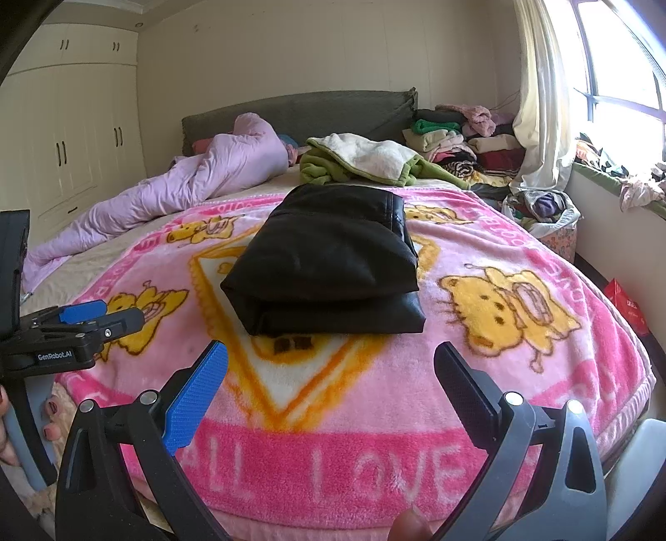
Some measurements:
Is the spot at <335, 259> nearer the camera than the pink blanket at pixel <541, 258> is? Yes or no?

yes

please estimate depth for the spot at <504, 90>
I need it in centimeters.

Roughly 149.0 centimeters.

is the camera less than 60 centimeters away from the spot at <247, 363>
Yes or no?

yes

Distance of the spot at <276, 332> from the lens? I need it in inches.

11.1 inches from the camera.

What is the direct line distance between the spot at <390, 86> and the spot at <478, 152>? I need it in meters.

Around 1.061 meters.

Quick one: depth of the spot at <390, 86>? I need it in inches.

71.5 inches, roughly.

